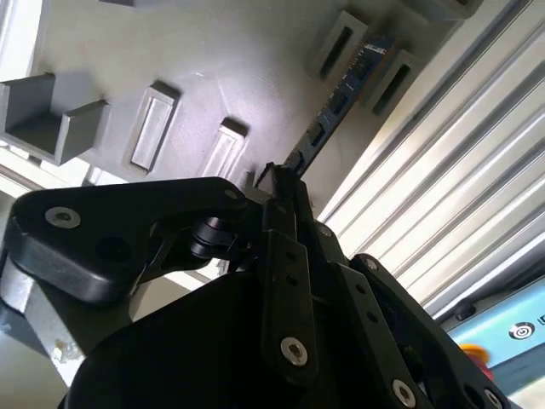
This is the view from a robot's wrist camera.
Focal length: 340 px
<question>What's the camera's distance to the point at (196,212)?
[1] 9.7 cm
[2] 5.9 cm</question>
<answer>[1]</answer>
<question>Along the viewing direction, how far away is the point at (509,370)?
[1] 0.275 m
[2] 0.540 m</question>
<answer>[1]</answer>
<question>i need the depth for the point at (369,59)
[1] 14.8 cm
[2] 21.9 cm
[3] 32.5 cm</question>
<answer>[1]</answer>
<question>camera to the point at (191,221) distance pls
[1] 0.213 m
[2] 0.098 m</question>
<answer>[2]</answer>
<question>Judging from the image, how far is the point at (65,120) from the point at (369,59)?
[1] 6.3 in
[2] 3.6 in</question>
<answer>[1]</answer>
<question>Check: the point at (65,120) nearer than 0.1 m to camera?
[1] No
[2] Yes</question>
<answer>[1]</answer>
